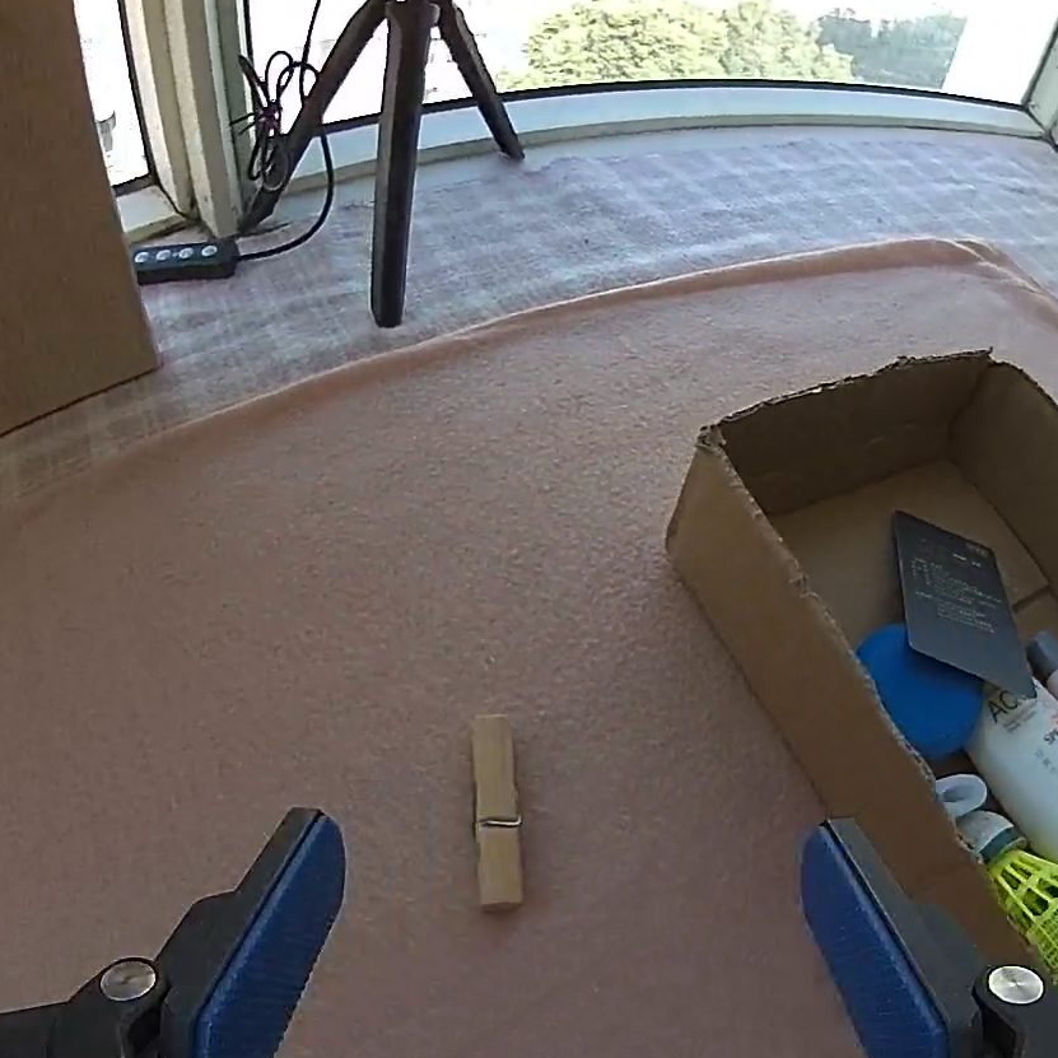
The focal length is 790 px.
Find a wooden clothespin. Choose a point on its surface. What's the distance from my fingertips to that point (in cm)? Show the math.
Where the fingertips would meet: pixel (573, 815), depth ≈ 13.1 cm
Wooden clothespin: pixel (502, 889), depth ≈ 21.8 cm
Forward = object depth - fingertip depth = 21.8 - 13.1 = 8.7 cm
Right of the fingertips ≈ -2.1 cm
Down from the fingertips ≈ 4.6 cm
Straight-line distance = sqrt(forward^2 + right^2 + down^2) = sqrt(8.7^2 + (-2.1)^2 + 4.6^2) = 10.1 cm
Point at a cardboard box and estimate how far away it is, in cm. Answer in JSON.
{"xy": [792, 493], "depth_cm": 29.6}
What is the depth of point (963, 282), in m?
0.436
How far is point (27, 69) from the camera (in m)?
0.192
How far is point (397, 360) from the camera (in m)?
0.328
